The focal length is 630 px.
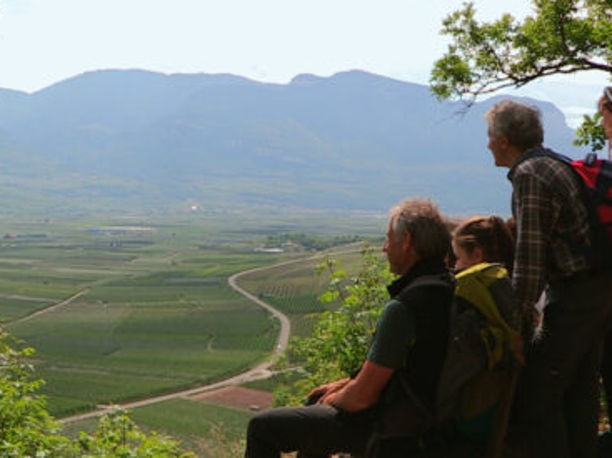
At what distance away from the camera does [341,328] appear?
6722mm

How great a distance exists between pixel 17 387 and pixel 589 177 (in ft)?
20.9

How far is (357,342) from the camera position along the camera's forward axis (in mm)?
6582

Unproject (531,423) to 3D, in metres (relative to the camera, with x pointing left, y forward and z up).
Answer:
(-1.17, 3.35, -1.02)

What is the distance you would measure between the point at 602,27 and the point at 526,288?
801 cm

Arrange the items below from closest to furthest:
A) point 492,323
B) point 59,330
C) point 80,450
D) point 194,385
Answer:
point 492,323, point 80,450, point 194,385, point 59,330

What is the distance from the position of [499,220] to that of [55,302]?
82.1 metres

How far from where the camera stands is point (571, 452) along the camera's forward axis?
356cm

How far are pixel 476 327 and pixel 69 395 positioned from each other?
4615cm

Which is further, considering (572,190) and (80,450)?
(80,450)

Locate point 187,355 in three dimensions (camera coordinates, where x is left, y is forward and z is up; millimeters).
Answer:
(10740, 56449, -11459)

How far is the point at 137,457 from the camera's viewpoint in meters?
5.28

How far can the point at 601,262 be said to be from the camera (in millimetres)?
3242

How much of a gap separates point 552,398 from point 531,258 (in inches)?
30.1

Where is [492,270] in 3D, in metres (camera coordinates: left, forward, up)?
(-0.91, 3.13, -0.20)

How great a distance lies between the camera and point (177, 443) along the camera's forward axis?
544 cm

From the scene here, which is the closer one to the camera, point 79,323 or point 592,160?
point 592,160

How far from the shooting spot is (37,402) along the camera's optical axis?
6.91 metres

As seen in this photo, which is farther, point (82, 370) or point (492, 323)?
point (82, 370)

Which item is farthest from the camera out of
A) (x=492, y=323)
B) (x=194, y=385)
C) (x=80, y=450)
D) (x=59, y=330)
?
(x=59, y=330)

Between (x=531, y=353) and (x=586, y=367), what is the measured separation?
31 cm

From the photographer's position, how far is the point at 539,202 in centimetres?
322

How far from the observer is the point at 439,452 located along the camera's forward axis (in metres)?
3.24
